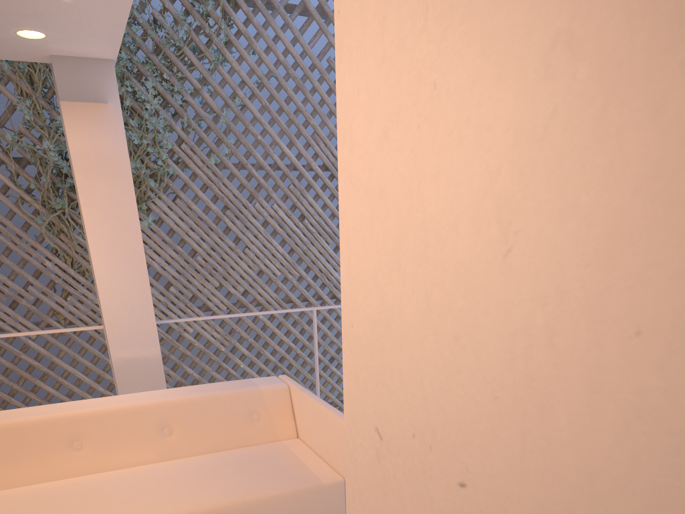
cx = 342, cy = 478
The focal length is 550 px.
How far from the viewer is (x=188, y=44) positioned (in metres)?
2.87

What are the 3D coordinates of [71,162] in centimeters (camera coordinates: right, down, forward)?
(-73, -85, 148)

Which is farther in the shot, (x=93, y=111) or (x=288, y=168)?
(x=288, y=168)

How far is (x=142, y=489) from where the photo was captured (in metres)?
1.28

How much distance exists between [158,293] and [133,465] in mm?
2080

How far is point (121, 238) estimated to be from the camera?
1.59 meters

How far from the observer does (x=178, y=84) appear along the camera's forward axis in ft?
9.38

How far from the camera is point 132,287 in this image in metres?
1.65

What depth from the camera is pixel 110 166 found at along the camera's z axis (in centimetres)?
152

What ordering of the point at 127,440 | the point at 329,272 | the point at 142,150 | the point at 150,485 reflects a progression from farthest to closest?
the point at 329,272
the point at 142,150
the point at 127,440
the point at 150,485

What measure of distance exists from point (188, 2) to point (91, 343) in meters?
1.78

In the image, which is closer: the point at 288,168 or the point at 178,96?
the point at 178,96

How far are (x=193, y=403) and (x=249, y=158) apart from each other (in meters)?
3.68

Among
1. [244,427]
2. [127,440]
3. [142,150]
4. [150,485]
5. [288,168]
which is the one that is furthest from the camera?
[288,168]

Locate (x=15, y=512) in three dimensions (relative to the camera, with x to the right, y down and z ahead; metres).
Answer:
(-0.71, 0.07, 1.19)

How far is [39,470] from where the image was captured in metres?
1.35

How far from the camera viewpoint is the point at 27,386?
4.29 m

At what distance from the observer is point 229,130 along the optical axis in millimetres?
3107

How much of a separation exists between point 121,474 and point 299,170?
271 centimetres

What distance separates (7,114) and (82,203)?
168 centimetres

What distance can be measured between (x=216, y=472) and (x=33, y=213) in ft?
7.61

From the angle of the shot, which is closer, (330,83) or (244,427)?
(244,427)

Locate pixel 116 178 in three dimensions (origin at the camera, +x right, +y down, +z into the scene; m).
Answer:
(-0.63, -0.84, 1.53)
